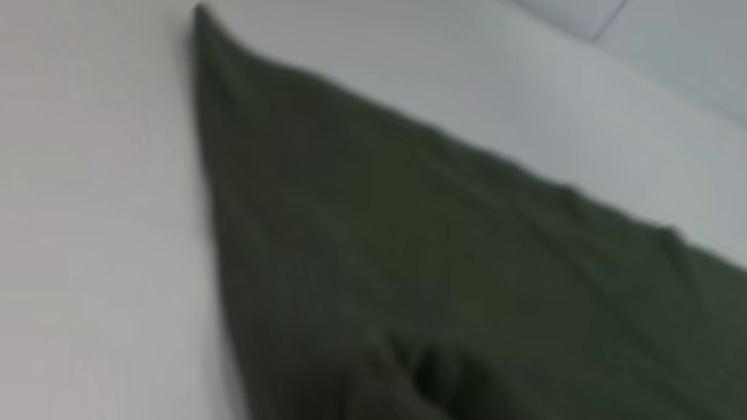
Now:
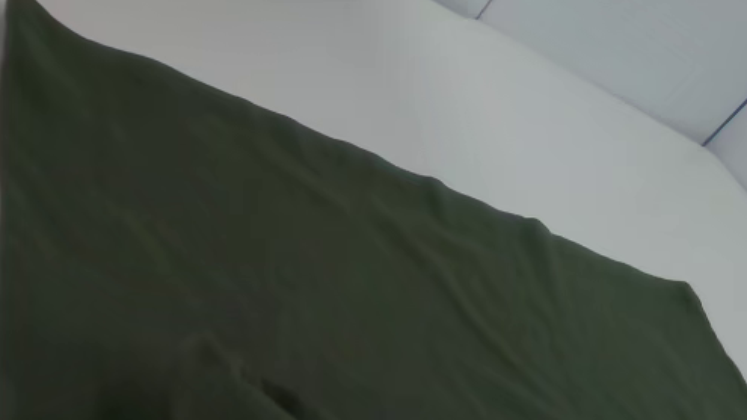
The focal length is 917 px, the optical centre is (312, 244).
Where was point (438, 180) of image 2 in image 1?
[577, 188]
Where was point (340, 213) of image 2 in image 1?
[493, 214]
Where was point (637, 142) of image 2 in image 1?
out of view
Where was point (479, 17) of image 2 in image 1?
[596, 39]
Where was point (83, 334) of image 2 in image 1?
[296, 305]
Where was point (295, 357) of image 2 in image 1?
[472, 336]
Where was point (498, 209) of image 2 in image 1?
[637, 216]
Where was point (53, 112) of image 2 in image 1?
[243, 119]
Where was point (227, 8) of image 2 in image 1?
[369, 31]
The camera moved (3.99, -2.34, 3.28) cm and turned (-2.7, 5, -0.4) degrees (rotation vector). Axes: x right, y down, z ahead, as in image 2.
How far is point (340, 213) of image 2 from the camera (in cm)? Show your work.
Match in image 1: (493, 214)
Lens distortion: small
With the camera's turn undone = (493, 214) rotated by (2.7, -5, 0.4) degrees = (412, 172)
Shift in x = 412 - 340 = 72 px
Pixels from centre = 412 - 312 = 100 px
Depth = (focal length * move right - pixels from centre * move ahead) / shift = (917 * 3.99 - 100 * 3.28) / 72 = (3658.83 - 328) / 72 = 3330.83 / 72 = 46.3 cm
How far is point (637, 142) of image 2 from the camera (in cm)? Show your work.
Match in image 1: out of view, so can't triangulate
Estimated depth: about 92.4 cm
